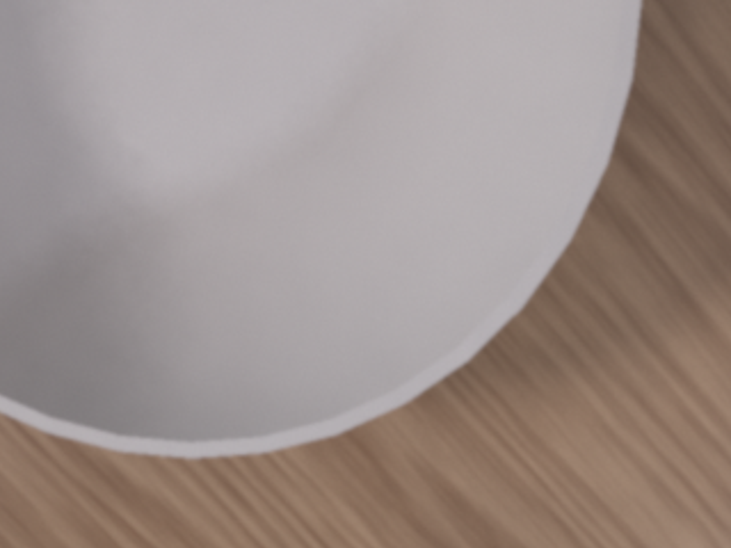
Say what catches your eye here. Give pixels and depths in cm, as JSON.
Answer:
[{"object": "bowl", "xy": [179, 103], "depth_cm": 20.9}]

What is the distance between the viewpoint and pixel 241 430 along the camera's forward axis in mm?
180

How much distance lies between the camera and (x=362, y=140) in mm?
204

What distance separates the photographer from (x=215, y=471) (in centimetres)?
22.5

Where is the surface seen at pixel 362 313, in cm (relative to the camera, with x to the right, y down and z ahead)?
(-0.1, 0.8, 19.4)

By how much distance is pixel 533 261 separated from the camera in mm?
165

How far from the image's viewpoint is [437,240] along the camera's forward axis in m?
0.192

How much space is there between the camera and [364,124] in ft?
0.669

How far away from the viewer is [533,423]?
21.2 centimetres

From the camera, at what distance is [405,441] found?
217 mm
